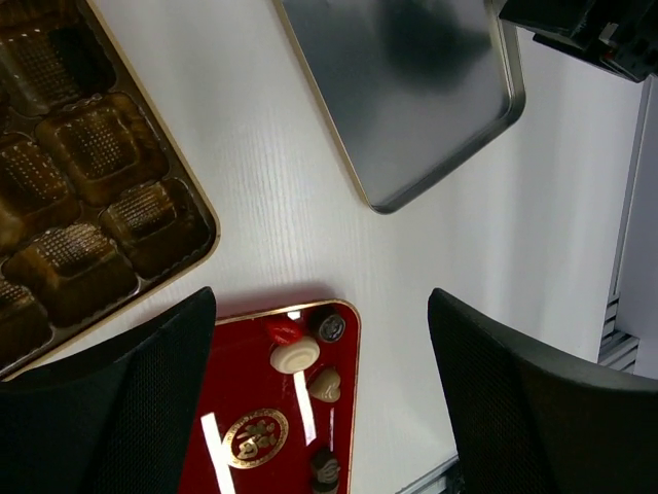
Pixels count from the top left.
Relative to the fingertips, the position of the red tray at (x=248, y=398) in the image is lower.
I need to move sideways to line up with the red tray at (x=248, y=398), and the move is 0.059 m left.
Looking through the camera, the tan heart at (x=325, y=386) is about 0.332 m away.
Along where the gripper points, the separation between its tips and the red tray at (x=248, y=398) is 0.029 m.
